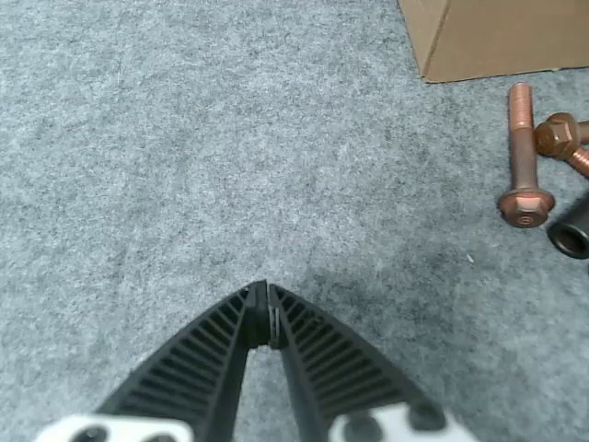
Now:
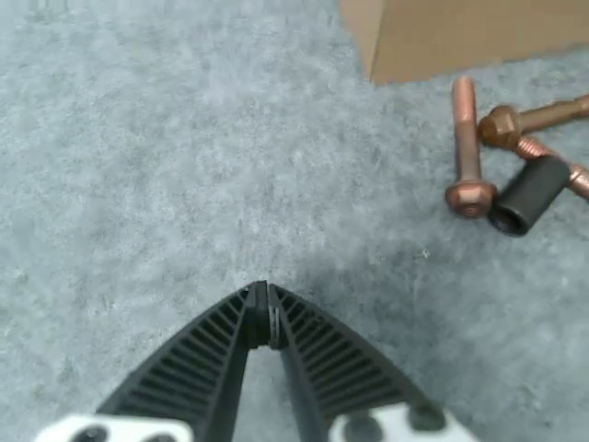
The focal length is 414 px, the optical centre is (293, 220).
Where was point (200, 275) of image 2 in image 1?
[237, 260]
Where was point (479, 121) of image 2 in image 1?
[535, 128]
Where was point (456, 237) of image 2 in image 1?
[503, 243]
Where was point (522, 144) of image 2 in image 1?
[576, 154]
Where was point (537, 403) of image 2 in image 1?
[577, 421]
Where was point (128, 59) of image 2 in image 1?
[177, 42]
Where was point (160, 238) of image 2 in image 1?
[200, 221]
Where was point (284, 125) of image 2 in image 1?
[330, 117]
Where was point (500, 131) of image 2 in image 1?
[557, 139]
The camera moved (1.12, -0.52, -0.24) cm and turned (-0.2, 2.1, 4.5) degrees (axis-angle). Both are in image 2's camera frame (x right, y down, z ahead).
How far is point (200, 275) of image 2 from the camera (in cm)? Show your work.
Match in image 1: (237, 260)
Lens distortion: small
Corrected for the turn = (237, 260) rotated by (0.2, -2.1, -4.5) degrees = (225, 264)
Parallax in x = 225 - 200 = 25 px
Pixels from centre = 225 - 293 = -68 px
Depth = (focal length · move right - pixels from centre · move ahead) / parallax = (414 · 1.12 - (-68) · (-0.24)) / 25 = (463.68 - 16.32) / 25 = 447.36 / 25 = 17.9 cm
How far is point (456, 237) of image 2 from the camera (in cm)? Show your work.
Match in image 1: (503, 243)
Lens distortion: small
Corrected for the turn = (503, 243) rotated by (0.2, -2.1, -4.5) degrees = (485, 225)
Parallax in x = 485 - 456 = 29 px
Pixels from centre = 485 - 293 = 192 px
Depth = (focal length · move right - pixels from centre · move ahead) / parallax = (414 · 1.12 - 192 · (-0.24)) / 29 = (463.68 - (-46.08)) / 29 = 509.76 / 29 = 17.6 cm
